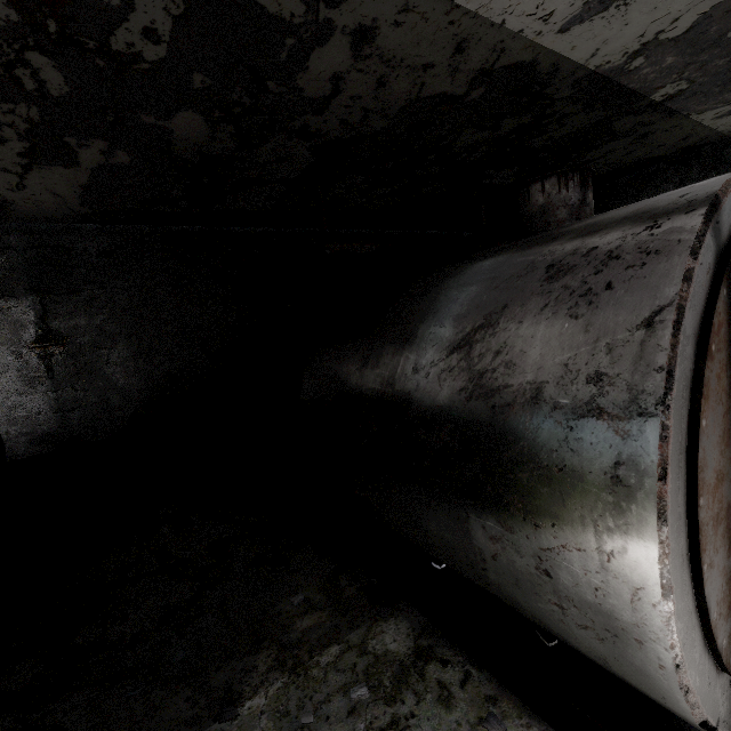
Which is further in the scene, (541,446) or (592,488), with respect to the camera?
(541,446)

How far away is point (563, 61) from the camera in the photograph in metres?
5.95

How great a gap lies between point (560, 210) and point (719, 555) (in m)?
2.67

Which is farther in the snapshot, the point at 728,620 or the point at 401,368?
the point at 401,368

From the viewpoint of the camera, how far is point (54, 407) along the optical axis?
9438 millimetres

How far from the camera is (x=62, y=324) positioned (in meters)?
9.51

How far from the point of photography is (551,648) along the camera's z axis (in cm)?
332

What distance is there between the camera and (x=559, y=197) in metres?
3.17

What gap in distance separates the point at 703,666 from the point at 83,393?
12.2 m

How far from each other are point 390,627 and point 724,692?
2.65 meters

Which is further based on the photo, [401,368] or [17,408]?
[17,408]

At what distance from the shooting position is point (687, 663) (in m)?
1.72

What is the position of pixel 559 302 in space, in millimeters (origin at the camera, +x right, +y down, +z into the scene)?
(1158, -379, 2186)

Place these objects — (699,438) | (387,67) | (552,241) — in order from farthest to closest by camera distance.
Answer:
(387,67) > (552,241) > (699,438)

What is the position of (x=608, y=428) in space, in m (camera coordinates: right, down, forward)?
(1.16, 0.30, 1.75)

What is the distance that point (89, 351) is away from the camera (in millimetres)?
9820

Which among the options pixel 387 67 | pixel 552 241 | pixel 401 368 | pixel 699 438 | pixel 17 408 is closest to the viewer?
pixel 699 438

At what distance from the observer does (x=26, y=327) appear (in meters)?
9.14

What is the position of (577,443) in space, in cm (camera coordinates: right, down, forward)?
(108, 40, 186)

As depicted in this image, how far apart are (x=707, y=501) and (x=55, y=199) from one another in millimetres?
11467

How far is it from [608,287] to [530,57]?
19.5 feet

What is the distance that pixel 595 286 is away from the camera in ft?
6.72

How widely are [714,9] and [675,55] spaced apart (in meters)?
0.97
